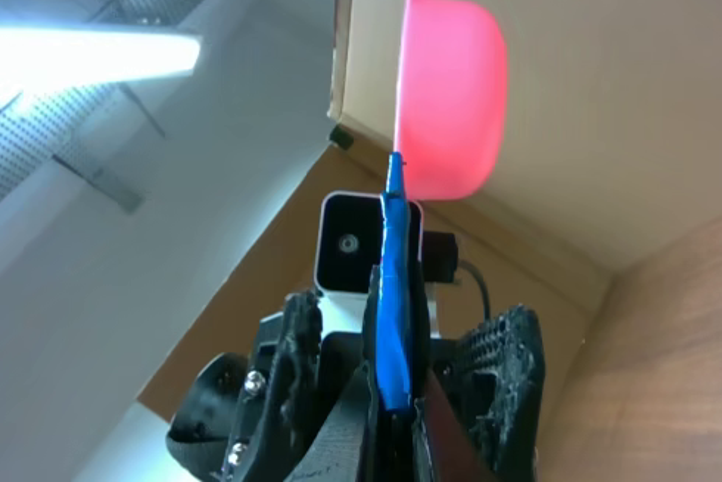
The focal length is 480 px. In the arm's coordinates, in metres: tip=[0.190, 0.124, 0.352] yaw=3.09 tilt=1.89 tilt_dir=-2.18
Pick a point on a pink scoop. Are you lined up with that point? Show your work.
Pink scoop: at (451, 71)
Where the gripper would land, going straight down: below the image
Error right in the image ≈ 0.079 m
Error up in the image ≈ 0.026 m
Image right, in the arm's axes = (cos(yaw), sin(yaw)) = (cos(3.09), sin(3.09)) = (-0.999, 0.052)
Image up, in the arm's axes = (-sin(yaw), cos(yaw)) = (-0.052, -0.999)
Move = error right × image right + error up × image up = 0.079 × (-0.999, 0.052) + 0.026 × (-0.052, -0.999) = (-0.080, -0.022) m
Target = tip + move = (0.190, 0.124) + (-0.080, -0.022) = (0.110, 0.102) m
Length of the move = √((-0.080)² + (-0.022)²) = 0.083 m
Lined up (within 0.02 m)? 0.083 ≥ 0.02, so no
